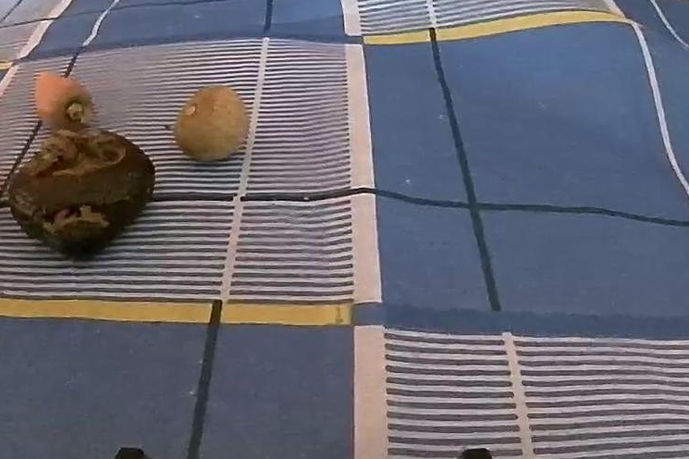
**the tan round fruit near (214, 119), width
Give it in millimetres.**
About 26 mm.

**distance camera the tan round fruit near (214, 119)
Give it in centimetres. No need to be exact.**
About 18 cm.

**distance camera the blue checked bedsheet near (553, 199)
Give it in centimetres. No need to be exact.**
About 18 cm.

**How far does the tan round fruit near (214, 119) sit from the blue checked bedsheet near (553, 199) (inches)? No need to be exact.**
About 5 in.

